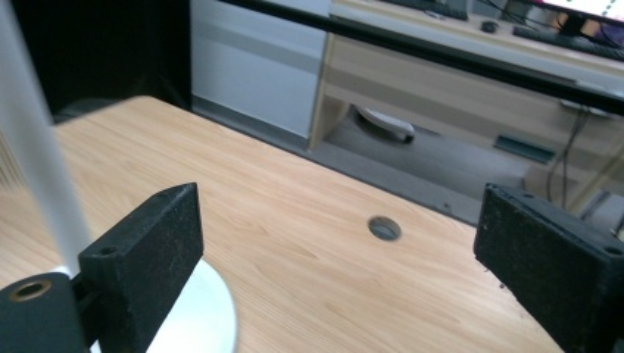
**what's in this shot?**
A light wood table with a round hole in it and part of a white round object, seen between two black gripper fingers, with a desk holding a keyboard and a mouse in the background.

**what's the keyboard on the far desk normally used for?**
It's used for typing text and commands into a computer.

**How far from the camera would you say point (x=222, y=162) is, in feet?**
It's 1.7 feet away.

